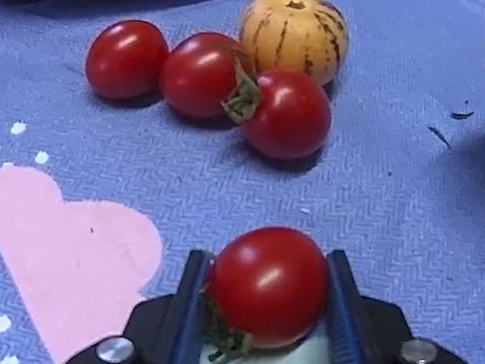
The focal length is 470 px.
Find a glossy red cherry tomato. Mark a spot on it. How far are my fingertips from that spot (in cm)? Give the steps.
Where the fingertips would meet: at (263, 264), depth: about 13.1 cm
Glossy red cherry tomato: at (268, 288), depth: about 10.3 cm
Ahead = object depth - fingertip depth = 10.3 - 13.1 = -2.8 cm
Right of the fingertips: about 0.1 cm
Down from the fingertips: about -0.1 cm
Total distance = sqrt(ahead^2 + right^2 + down^2) = sqrt((-2.8)^2 + 0.1^2 + (-0.1)^2) = 2.8 cm
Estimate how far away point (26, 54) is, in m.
0.178
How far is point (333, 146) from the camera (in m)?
0.168
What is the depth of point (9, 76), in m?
0.169
